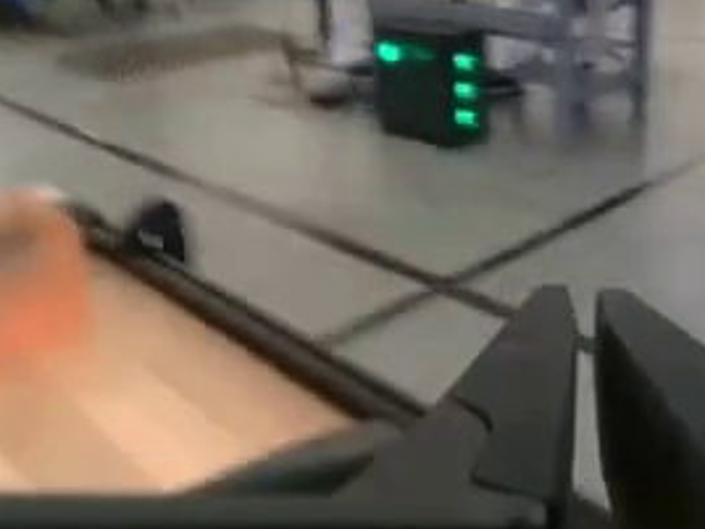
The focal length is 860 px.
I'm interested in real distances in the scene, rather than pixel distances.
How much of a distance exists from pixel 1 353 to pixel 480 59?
3231 millimetres

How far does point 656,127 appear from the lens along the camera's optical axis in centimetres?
369.7

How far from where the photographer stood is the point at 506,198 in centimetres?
310.0

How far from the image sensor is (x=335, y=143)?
3.893 m

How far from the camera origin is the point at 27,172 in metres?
3.675

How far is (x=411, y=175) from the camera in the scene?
11.234 feet

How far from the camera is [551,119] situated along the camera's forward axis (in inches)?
151.56

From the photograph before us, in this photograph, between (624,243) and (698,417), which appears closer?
(698,417)

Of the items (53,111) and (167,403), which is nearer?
(167,403)

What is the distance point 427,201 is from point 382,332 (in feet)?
3.228

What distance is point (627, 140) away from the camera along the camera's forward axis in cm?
355.5

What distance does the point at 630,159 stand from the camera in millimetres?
3353

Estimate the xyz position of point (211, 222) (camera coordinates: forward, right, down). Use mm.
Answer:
(3156, -480, -156)

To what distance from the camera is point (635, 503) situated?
0.274 feet

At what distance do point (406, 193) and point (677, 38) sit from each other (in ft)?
8.688

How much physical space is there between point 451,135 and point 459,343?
5.473 feet

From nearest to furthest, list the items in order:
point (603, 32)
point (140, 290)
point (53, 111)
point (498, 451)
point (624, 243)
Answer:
point (498, 451)
point (140, 290)
point (624, 243)
point (603, 32)
point (53, 111)

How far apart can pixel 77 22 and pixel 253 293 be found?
4001mm

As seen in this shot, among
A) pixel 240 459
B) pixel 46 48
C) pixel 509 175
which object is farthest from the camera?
pixel 46 48

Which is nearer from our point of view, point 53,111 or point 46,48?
point 53,111

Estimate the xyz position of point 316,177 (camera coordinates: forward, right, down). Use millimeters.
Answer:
(3472, -127, -351)

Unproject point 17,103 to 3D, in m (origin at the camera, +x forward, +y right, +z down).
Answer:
(4.768, -1.724, -0.854)

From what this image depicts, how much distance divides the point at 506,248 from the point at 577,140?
3.729 feet
